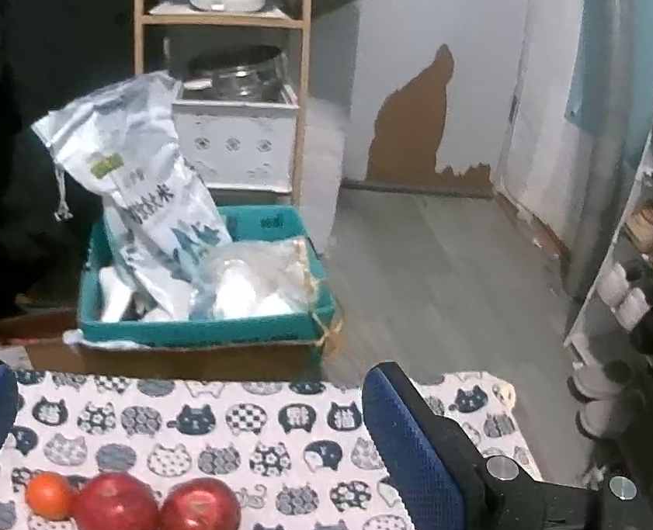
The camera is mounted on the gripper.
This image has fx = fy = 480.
The spot at pixel (27, 233) has a depth from the camera of 0.66 m.
Taking depth into account, the spot at pixel (565, 272) and the spot at pixel (545, 242) are 0.19 m apart.
The camera sees the spot at pixel (565, 272) at a depth of 1.54 m.
A string stretched from the spot at pixel (354, 476) to the spot at pixel (27, 233) would measure 0.61 m.
